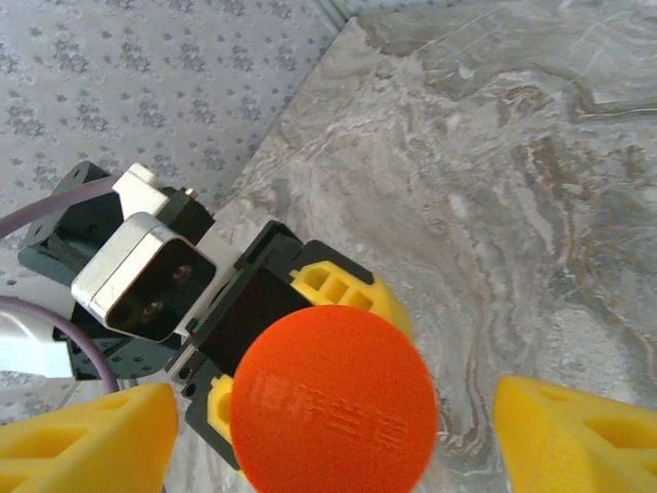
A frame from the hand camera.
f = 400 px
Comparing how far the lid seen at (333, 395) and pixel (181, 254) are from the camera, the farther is pixel (181, 254).
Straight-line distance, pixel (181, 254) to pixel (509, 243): 0.271 m.
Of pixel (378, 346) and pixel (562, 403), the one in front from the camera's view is pixel (562, 403).
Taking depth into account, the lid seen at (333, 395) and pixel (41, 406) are 0.895 m apart.
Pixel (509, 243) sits 0.331 m from the camera.
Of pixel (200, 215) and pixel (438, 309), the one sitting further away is pixel (438, 309).
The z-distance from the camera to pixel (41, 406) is 0.751 m.
